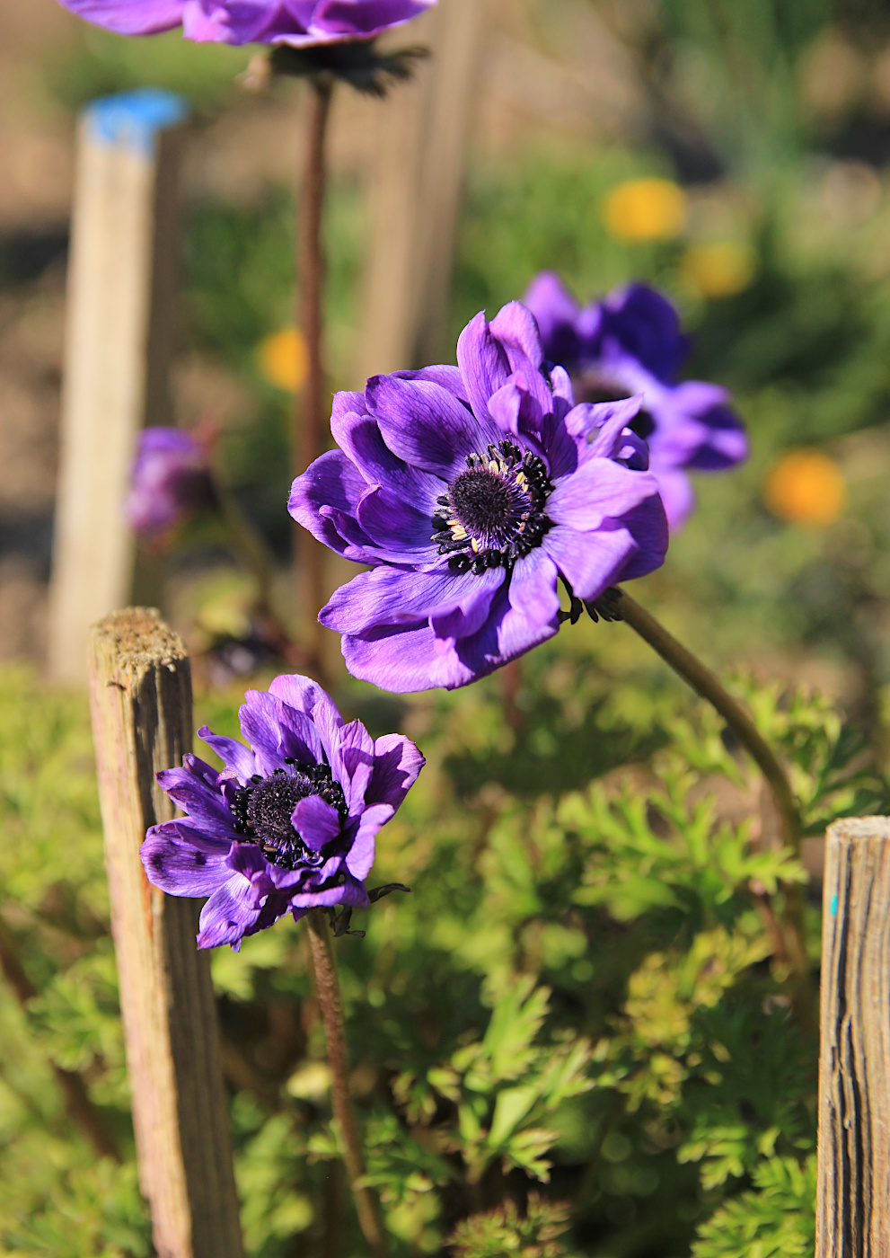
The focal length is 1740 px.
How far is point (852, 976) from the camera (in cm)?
36.3
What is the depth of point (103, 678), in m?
0.38
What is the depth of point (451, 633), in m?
0.35
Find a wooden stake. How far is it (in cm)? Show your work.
Position in the image: (110, 351)
Endpoints: (74, 683), (145, 90)
Size in the image = sqrt((145 - 74)^2 + (683 - 90)^2) = 597 px
True size: about 21.1 cm
Distance = focal length * true size / size in the image = 1740 * 21.1 / 597 = 61.5 cm
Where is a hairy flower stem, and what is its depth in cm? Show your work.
Position in the image: (313, 337)
Endpoints: (313, 660), (318, 75)
Size in the image = sqrt((318 - 313)^2 + (660 - 75)^2) = 585 px
True size: about 17.1 cm
Distance = focal length * true size / size in the image = 1740 * 17.1 / 585 = 50.9 cm
